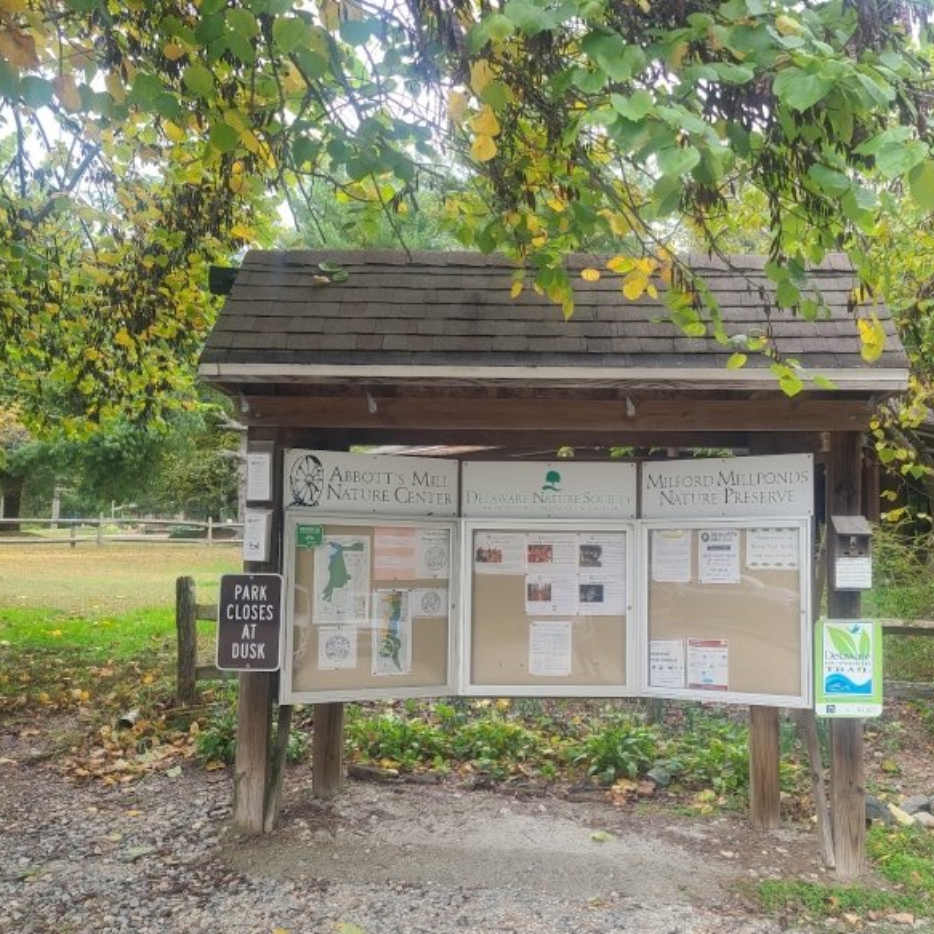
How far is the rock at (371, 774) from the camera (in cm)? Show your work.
Endpoints: (347, 772), (400, 776)
Real size ≈ 37.8 cm
Apparent size = √((400 - 347)² + (776 - 772)²) = 53 px
Focal length ≈ 890 px
Distance from the camera = focal length × real size / apparent size = 890 × 37.8 / 53 = 634.8 cm
